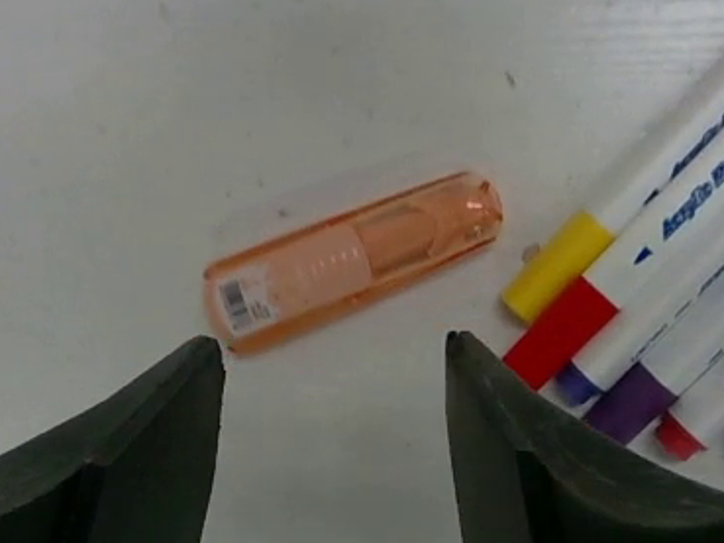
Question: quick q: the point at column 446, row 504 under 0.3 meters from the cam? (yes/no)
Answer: yes

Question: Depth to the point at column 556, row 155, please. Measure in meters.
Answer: 0.202 meters

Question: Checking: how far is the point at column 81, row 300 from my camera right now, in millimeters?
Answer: 240 millimeters

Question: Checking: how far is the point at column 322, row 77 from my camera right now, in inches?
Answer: 8.6 inches

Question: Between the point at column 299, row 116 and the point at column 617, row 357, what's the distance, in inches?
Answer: 4.3 inches

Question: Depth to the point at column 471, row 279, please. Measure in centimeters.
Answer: 20.8 centimeters

